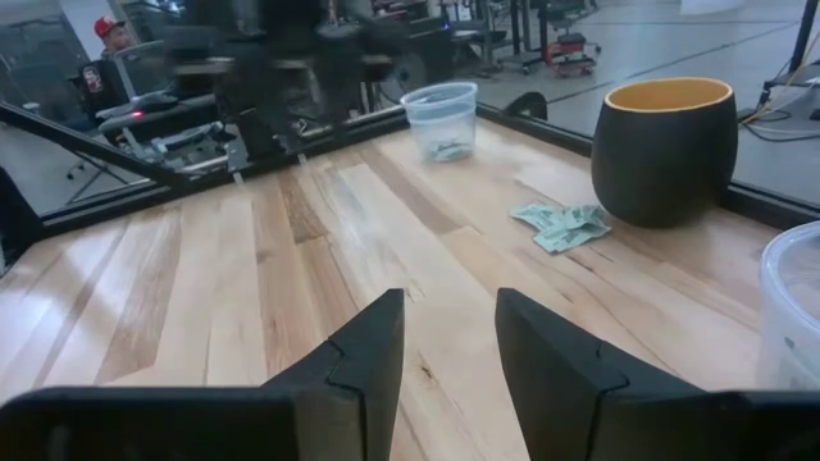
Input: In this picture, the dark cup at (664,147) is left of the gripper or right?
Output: Right, judging by the image.
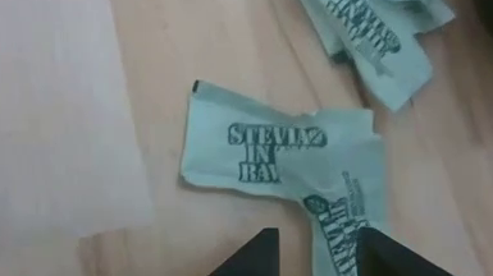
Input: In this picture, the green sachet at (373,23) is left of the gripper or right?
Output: Right, judging by the image.
